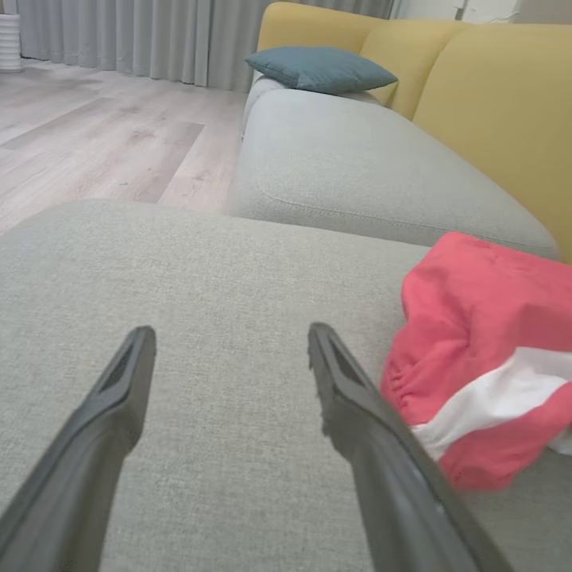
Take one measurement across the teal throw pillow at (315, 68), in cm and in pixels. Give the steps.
Real span ≈ 65.2 cm
Edge pixels: (246, 57), (397, 81)
Span in the image = sqrt((397 - 246)^2 + (81 - 57)^2) = 153 px
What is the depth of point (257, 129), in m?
1.009
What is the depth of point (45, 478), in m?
0.061
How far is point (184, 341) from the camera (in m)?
0.264
